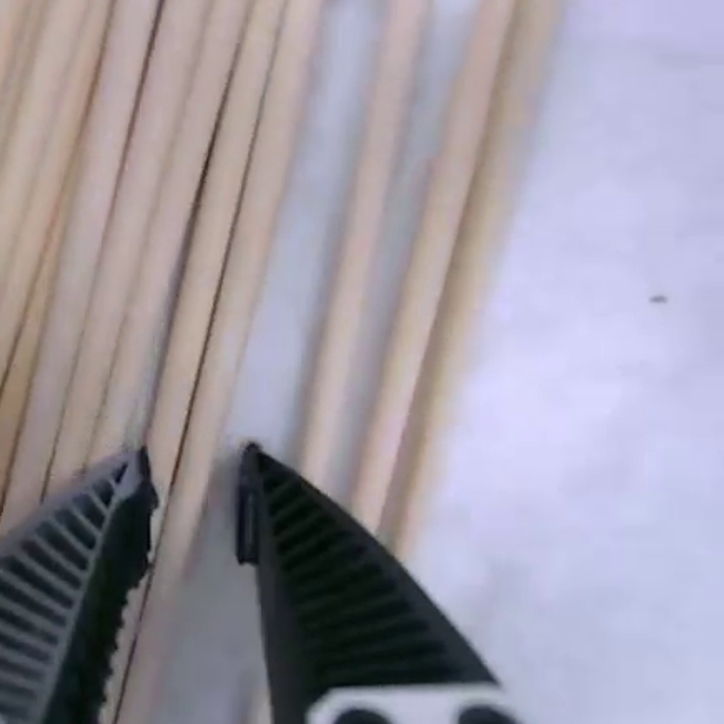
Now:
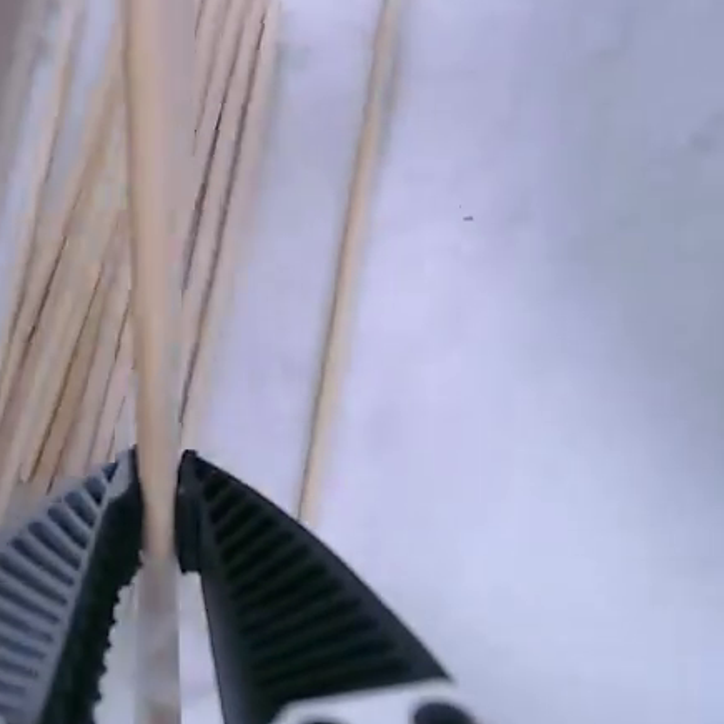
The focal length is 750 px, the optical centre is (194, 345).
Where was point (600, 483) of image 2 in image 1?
out of view
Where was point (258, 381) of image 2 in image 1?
hidden
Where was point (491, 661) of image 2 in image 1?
out of view
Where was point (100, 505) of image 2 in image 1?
on the gripper
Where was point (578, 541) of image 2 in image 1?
out of view
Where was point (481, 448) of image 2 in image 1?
[643, 647]
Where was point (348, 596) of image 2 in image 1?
on the gripper
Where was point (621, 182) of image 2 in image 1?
out of view
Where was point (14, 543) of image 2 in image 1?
on the gripper
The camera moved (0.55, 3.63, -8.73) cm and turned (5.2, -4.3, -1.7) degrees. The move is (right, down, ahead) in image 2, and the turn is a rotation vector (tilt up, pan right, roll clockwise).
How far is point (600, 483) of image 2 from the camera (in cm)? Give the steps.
Match in image 1: out of view, so can't triangulate
Estimated depth ≈ 19.7 cm
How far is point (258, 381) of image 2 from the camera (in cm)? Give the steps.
Match in image 1: hidden, so can't triangulate
Estimated depth ≈ 21.2 cm
